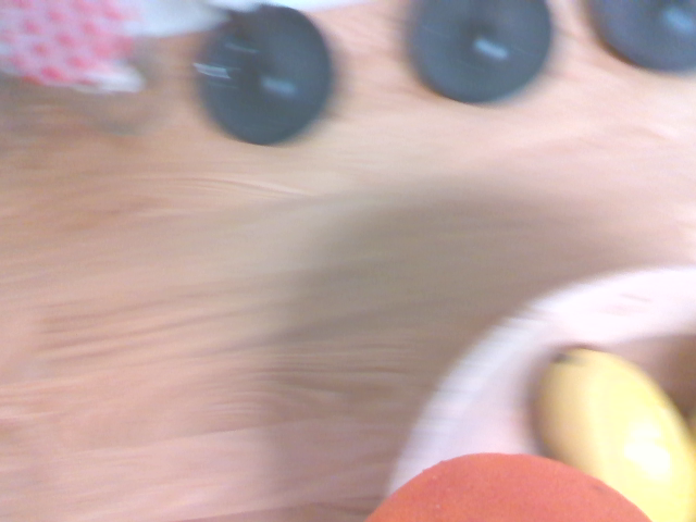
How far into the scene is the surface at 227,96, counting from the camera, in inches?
approximately 18.4 in
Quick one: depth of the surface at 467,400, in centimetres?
approximately 32.6 cm
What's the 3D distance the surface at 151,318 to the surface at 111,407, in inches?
approximately 2.5 in
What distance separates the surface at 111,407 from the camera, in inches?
approximately 17.1 in
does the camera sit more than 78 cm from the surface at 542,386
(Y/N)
N
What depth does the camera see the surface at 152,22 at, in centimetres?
approximately 48.5 cm
